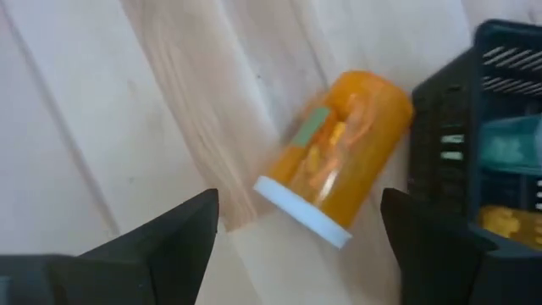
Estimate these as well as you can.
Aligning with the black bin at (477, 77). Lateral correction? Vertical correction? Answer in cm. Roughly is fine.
Just 6 cm right and 5 cm up.

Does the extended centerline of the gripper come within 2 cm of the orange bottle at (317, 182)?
yes

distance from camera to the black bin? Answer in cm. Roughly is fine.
Its depth is about 10 cm.

